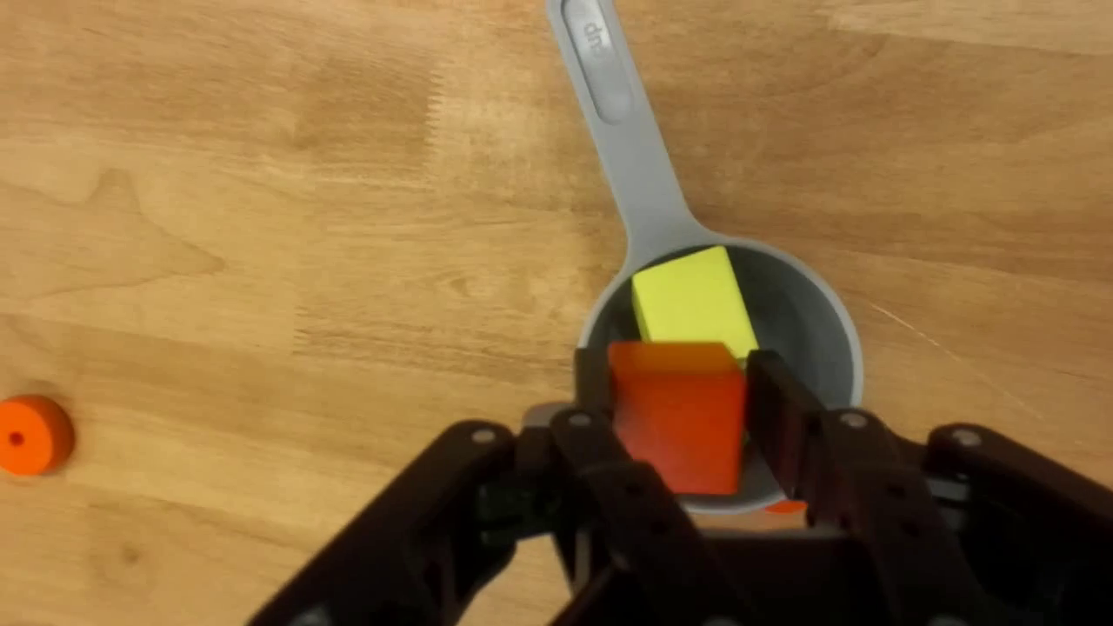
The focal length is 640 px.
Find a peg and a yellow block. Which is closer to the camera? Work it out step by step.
Peg: at (35, 435), depth: about 28.5 cm
Yellow block: at (696, 299), depth: about 18.9 cm
Compare the depths: 18.9 < 28.5
Answer: yellow block
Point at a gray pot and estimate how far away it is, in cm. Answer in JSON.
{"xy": [804, 322], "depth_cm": 22.5}
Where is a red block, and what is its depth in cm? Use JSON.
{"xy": [683, 435], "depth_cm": 16.0}
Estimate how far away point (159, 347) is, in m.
0.283
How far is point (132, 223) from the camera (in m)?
0.275
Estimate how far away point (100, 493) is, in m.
0.299
